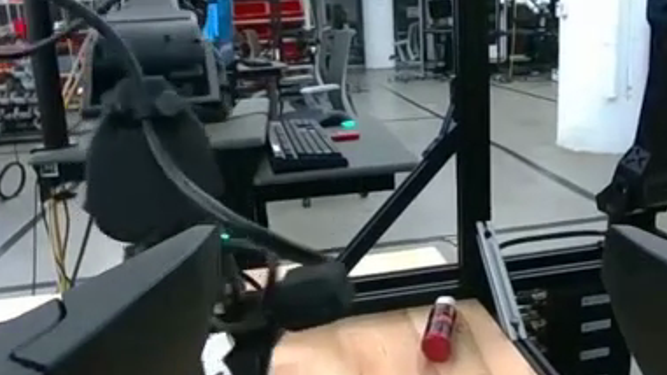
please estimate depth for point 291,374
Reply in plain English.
The camera is 0.64 m from point 291,374.
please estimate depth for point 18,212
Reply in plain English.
The camera is 4.30 m from point 18,212.
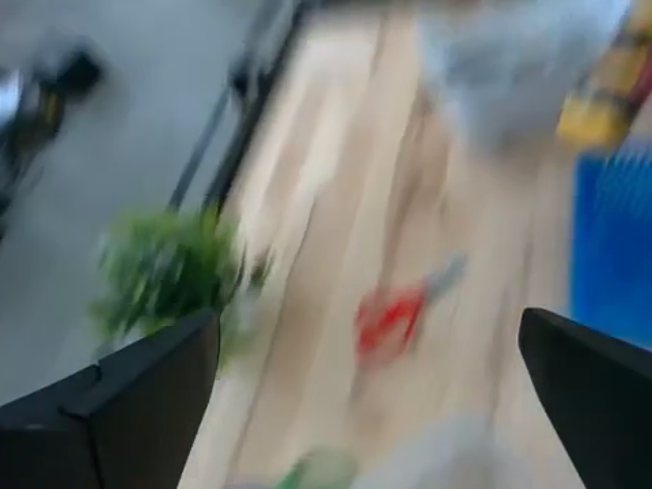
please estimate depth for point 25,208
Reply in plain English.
The camera is 2.53 m from point 25,208.
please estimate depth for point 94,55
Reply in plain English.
The camera is 2.94 m from point 94,55.
